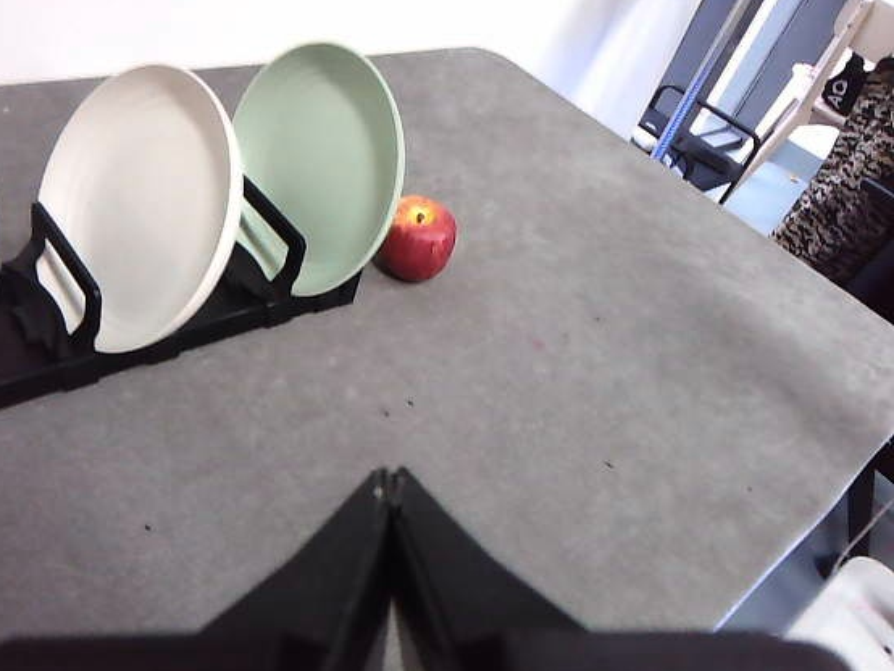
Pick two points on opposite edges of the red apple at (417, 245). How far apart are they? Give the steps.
True span: about 7.5 cm
Endpoints: (403, 280), (435, 202)
Span in the image = sqrt((435 - 403)^2 + (280 - 202)^2) = 84 px
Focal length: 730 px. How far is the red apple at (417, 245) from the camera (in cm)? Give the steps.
Distance from the camera = focal length * true span / span in the image = 730 * 7.5 / 84 = 65.2 cm
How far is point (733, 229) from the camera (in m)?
0.931
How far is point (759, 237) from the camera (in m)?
0.934
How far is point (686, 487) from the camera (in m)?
0.588
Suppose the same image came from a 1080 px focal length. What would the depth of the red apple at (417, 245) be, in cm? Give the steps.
Distance from the camera = focal length * true span / span in the image = 1080 * 7.5 / 84 = 96.4 cm
